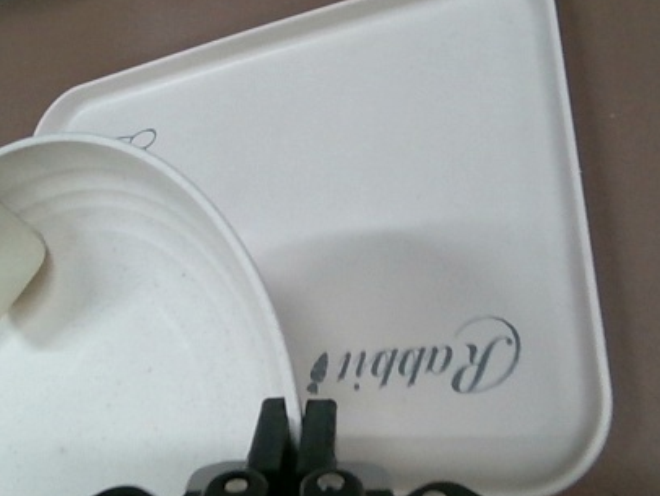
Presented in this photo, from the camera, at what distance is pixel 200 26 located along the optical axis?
360 millimetres

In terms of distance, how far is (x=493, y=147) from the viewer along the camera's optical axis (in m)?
0.257

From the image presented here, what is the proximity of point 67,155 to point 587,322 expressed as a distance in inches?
6.97

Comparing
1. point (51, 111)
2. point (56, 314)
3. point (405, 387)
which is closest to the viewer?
point (56, 314)

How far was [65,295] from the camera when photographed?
0.195 meters

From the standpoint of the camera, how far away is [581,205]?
226 mm

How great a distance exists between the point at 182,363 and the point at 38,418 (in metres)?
0.051

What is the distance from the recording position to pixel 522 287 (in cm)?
23.5

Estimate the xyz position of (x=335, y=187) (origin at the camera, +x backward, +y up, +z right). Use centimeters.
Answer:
(-28.5, 2.8, 0.3)

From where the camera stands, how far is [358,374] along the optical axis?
0.834 feet

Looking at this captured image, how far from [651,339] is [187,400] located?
152 millimetres

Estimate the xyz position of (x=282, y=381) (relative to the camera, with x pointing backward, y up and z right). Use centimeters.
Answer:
(-15.6, -3.2, -1.2)

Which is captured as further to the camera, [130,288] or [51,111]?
[51,111]

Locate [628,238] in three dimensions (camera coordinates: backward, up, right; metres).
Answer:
(-0.224, 0.004, 0.107)

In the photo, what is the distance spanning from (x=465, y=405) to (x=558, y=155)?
0.335 ft

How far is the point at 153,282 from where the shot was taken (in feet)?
0.605

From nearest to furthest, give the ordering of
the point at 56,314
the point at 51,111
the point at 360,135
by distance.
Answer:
the point at 56,314
the point at 360,135
the point at 51,111

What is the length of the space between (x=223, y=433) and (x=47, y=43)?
359 mm

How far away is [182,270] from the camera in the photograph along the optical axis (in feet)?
0.592

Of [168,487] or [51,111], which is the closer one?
[168,487]

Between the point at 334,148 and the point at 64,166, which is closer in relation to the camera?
the point at 64,166

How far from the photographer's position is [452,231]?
0.833 feet

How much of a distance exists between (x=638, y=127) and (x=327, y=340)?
0.148m
